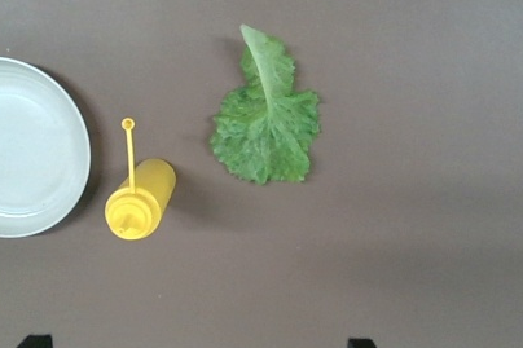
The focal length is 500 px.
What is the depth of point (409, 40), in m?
0.53
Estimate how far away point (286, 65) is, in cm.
51.6
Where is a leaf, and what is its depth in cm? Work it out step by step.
Location: (267, 123)
Edge pixels: (250, 180), (288, 55)
Size in pixels = √((288 - 250)² + (180 - 55)²) = 131 px
Actual size ≈ 14.0 cm
Distance = focal length × actual size / size in pixels = 500 × 14.0 / 131 = 53.4 cm
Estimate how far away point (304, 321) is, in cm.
59.6
